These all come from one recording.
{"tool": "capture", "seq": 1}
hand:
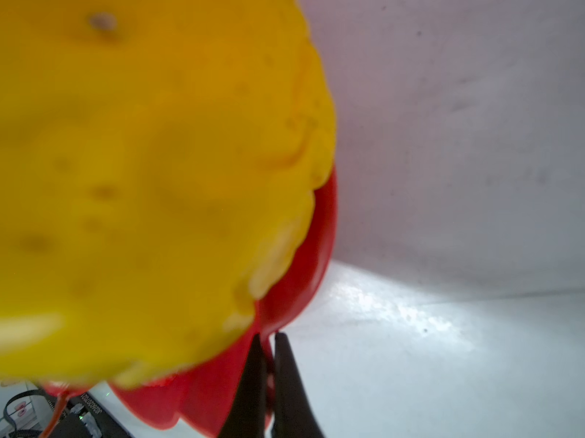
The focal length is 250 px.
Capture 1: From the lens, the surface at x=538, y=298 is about 4 in away.
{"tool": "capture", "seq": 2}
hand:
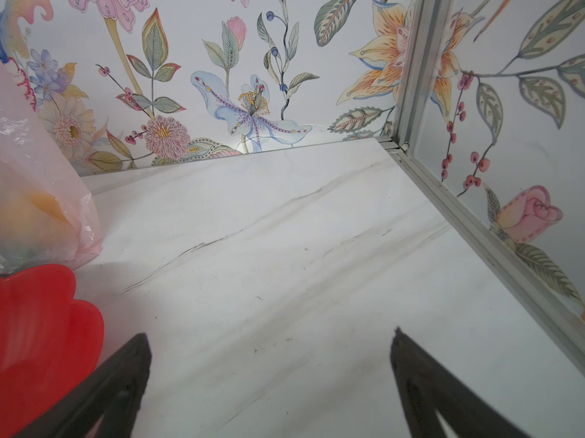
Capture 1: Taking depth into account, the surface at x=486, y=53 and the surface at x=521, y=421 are 5 in apart.
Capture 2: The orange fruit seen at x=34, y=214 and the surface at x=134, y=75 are 11 in apart.
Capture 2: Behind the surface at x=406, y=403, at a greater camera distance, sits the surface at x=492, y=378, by 4 in.
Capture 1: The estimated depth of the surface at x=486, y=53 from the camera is 3 in.
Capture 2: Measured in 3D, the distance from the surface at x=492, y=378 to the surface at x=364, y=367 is 3 in.
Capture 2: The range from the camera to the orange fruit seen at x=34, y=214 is 10 in.
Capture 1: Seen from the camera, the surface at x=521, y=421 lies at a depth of 4 in.
